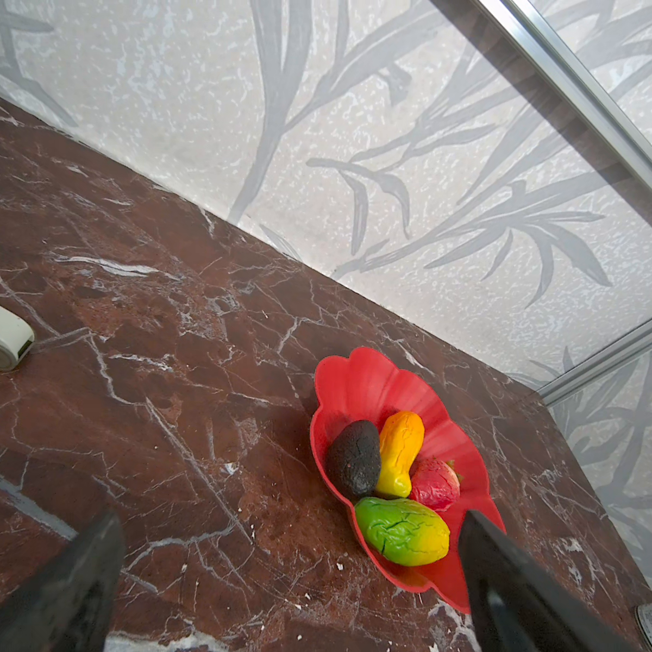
[INFO] the rough dark avocado-like fruit at x=355, y=462 L-R distance from jaws: Right: 6.2 cm.
[INFO] forward gap from the gripper tips along the gripper's axis to the rough dark avocado-like fruit at x=355, y=462: 18.4 cm.
